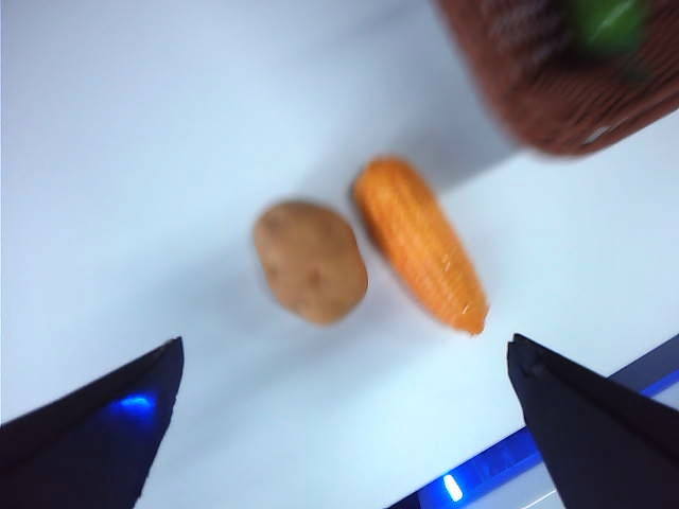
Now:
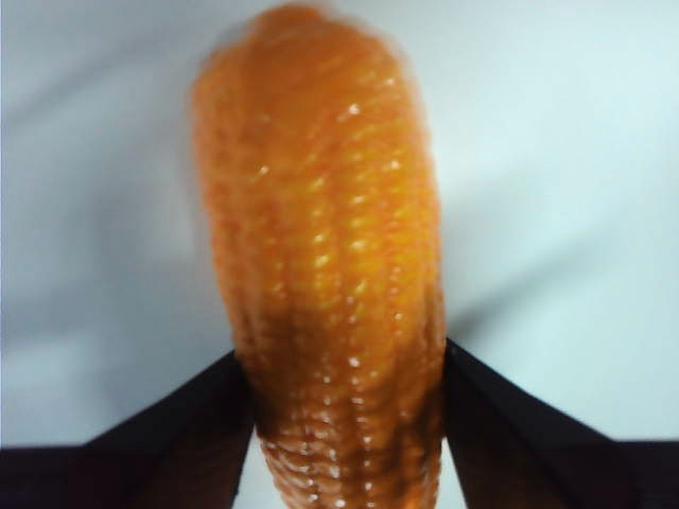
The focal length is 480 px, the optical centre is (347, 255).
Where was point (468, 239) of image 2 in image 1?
[483, 269]
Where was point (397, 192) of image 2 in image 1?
[448, 226]
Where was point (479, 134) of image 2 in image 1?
[486, 227]
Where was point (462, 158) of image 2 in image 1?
[479, 236]
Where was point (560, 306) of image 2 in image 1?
[529, 303]
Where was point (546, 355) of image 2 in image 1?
[525, 326]
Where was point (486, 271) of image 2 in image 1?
[492, 284]
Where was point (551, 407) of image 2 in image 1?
on the gripper
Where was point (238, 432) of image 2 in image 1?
on the gripper
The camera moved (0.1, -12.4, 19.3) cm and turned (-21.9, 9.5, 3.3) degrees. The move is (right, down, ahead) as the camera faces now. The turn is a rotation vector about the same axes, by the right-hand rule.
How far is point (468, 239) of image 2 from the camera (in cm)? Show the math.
Same point in image 1: (483, 269)
Lens distortion: small
Corrected for the turn = (483, 269) rotated by (21.9, -9.5, -3.3) degrees = (401, 74)
Disparity in y = 74 − 239 = -165 px
Pixels from centre = 74 − 255 = -181 px
Depth = (focal length × move down − pixels from centre × move ahead) / disparity = (480 × (-12.4) − (-181) × 19.3) / (-165) = (-5952 − (-3493.3)) / (-165) = -2458.7 / (-165) = 14.9 cm
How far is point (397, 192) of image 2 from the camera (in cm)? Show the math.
Same point in image 1: (448, 226)
Lens distortion: small
Corrected for the turn = (448, 226) rotated by (21.9, -9.5, -3.3) degrees = (365, 26)
Disparity in y = 26 − 192 = -166 px
Pixels from centre = 26 − 255 = -229 px
Depth = (focal length × move down − pixels from centre × move ahead) / disparity = (480 × (-12.4) − (-229) × 19.3) / (-166) = (-5952 − (-4419.7)) / (-166) = -1532.3 / (-166) = 9.2 cm
